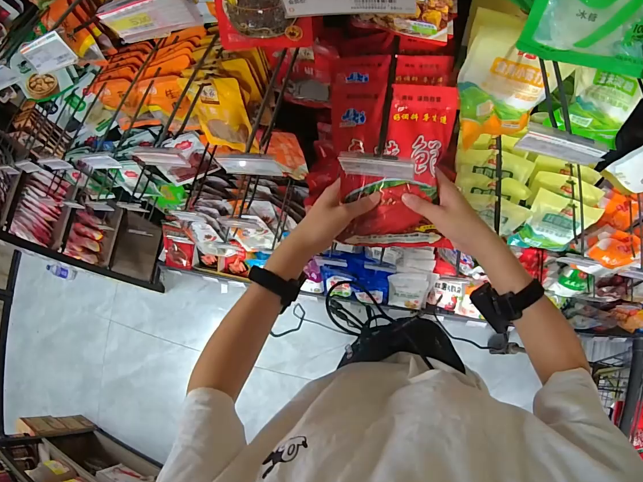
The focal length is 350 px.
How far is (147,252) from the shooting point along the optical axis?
159.5 centimetres

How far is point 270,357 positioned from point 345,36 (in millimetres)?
1265

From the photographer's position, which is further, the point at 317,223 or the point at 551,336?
the point at 317,223

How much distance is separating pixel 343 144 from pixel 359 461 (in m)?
0.36

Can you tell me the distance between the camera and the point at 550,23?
19.3 centimetres

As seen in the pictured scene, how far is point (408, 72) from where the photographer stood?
0.47 meters

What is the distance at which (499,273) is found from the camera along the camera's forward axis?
1.279 feet

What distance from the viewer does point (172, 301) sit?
62.50 inches

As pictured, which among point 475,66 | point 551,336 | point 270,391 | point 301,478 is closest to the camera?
point 301,478

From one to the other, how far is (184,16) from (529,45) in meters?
0.27

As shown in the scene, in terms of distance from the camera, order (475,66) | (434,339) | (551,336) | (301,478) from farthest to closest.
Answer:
(434,339) > (475,66) > (551,336) > (301,478)

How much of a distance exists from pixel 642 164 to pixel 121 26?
2.300ft

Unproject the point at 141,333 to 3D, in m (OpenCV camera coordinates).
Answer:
(-0.905, 0.451, 1.556)

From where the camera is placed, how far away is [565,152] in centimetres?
25.4

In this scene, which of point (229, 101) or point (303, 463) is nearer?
point (303, 463)

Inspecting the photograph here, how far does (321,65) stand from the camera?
0.55 m

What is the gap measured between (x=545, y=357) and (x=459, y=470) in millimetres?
224

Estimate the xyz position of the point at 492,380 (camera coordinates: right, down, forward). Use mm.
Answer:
(716, 584, 1276)

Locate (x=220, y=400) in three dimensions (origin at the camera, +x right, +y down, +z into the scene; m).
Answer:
(-0.111, 0.173, 0.346)

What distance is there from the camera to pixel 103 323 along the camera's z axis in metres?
1.63

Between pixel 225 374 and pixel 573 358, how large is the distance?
1.322 ft

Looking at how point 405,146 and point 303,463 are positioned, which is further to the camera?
point 405,146

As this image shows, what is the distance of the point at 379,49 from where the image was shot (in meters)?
0.49
